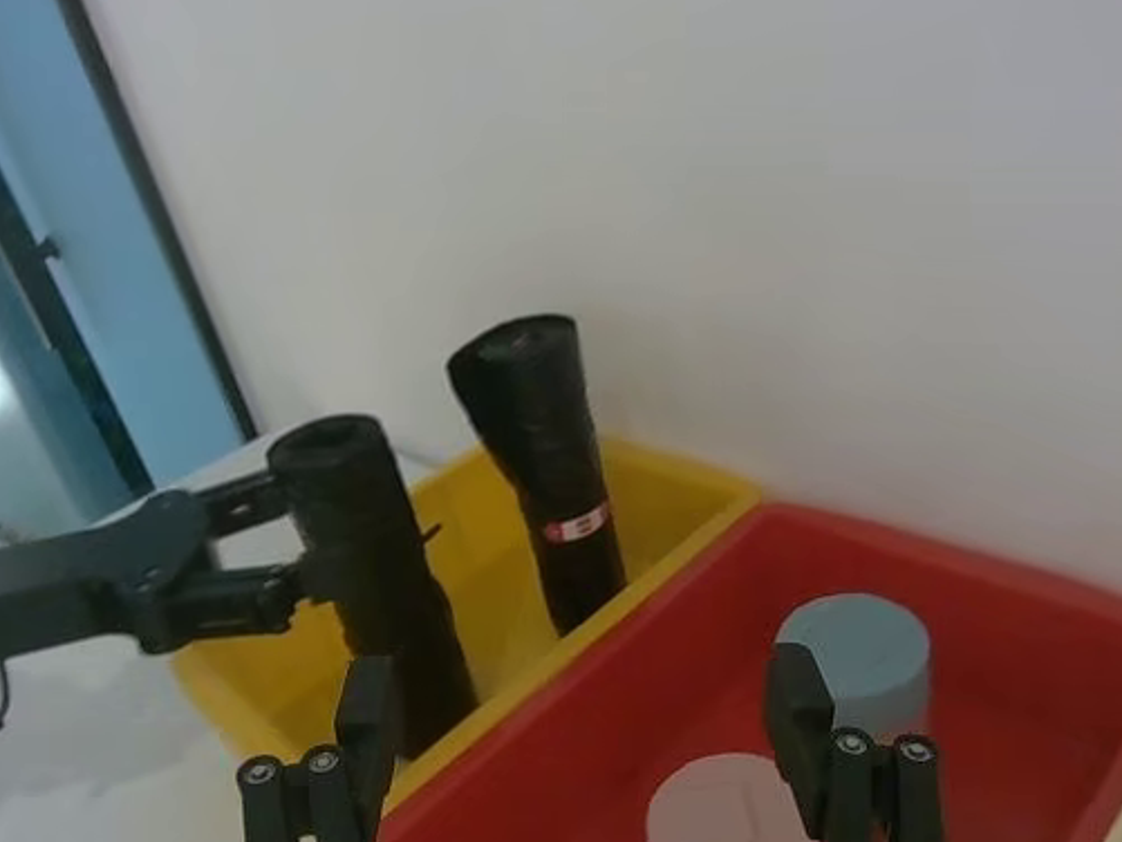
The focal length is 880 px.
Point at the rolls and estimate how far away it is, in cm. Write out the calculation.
Pixel: (375, 560)
Opposite edges: (315, 602), (430, 570)
Span in pixels = √((430 - 315)² + (602 - 570)²) = 119 px
True span ≈ 5.0 cm
Depth = focal length · true span / span in pixels = 880 · 5.0 / 119 = 37.0 cm
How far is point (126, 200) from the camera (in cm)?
89.5
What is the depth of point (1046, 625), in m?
0.33
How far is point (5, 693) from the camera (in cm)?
52.3
